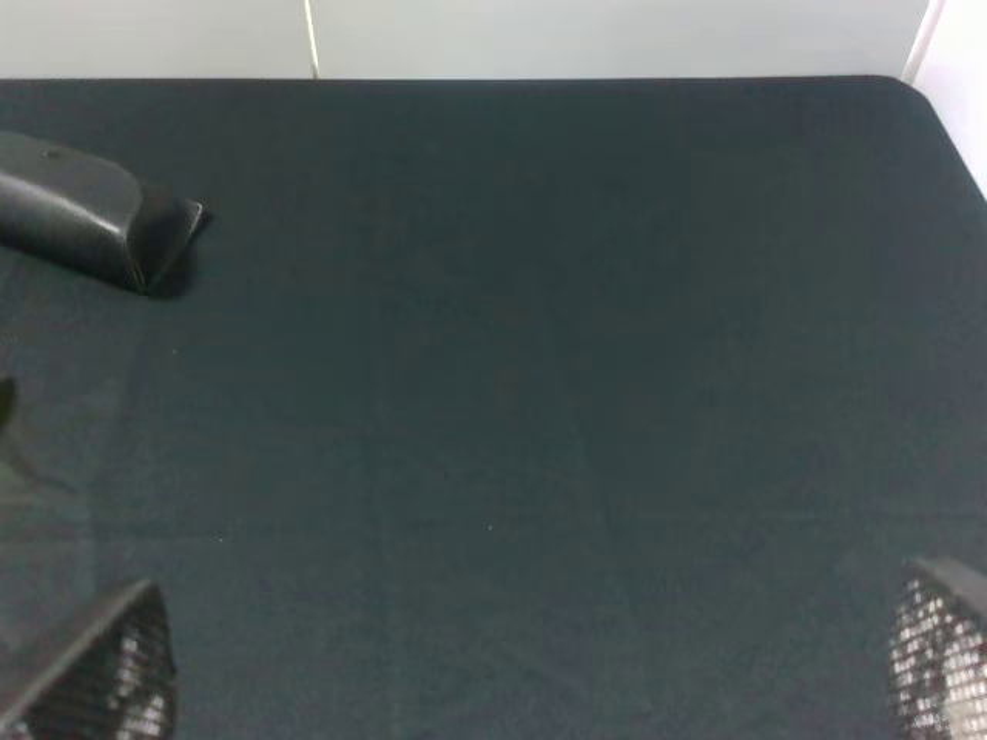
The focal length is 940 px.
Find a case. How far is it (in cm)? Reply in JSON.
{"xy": [85, 208], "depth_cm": 46.4}
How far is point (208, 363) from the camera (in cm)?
45.7
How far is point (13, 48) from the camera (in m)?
0.611
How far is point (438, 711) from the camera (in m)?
0.352
